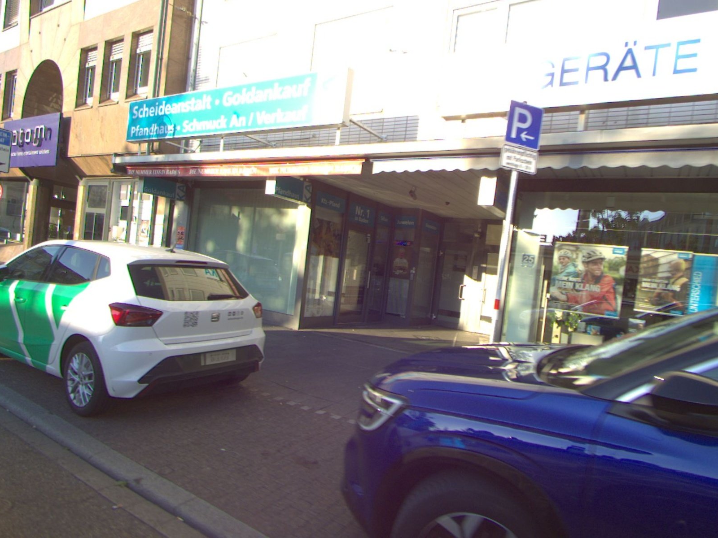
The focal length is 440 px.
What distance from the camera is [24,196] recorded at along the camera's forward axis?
783 inches

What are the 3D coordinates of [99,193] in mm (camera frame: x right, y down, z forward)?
(-7716, -2156, 13831)

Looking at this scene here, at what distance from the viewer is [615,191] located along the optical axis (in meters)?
5.89

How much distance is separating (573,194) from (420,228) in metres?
4.73

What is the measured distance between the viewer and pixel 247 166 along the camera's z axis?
8.19 m

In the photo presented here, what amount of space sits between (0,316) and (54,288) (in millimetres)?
967

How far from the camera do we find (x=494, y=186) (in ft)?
18.9

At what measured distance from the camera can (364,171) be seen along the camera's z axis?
7.51 m

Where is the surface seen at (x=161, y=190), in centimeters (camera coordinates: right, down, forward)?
(-458, -176, 1072)

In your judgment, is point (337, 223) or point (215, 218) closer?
point (337, 223)

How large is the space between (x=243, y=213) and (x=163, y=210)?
2783 millimetres

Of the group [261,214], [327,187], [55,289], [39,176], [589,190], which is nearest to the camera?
[55,289]

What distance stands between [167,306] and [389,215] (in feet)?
26.6

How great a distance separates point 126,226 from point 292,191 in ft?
24.2

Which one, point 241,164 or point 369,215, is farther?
point 369,215

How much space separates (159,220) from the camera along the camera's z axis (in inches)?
471

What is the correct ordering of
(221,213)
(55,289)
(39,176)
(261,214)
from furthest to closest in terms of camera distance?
(39,176) → (221,213) → (261,214) → (55,289)

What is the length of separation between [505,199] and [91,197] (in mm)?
12938

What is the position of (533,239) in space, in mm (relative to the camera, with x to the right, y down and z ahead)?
(2655, -438, 6580)

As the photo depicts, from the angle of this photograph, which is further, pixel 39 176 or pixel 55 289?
pixel 39 176

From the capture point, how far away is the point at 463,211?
10653 mm

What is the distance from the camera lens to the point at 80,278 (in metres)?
4.20

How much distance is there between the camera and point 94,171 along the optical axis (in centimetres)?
1370
